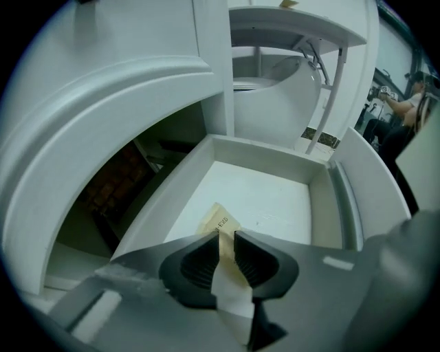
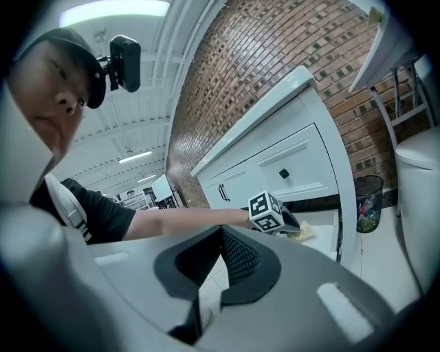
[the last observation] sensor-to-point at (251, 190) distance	49.6 centimetres.
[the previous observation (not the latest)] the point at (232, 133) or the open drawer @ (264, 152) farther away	The point at (232, 133).
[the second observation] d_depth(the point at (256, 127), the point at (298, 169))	7.1 centimetres.
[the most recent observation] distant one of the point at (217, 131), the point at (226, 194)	The point at (217, 131).
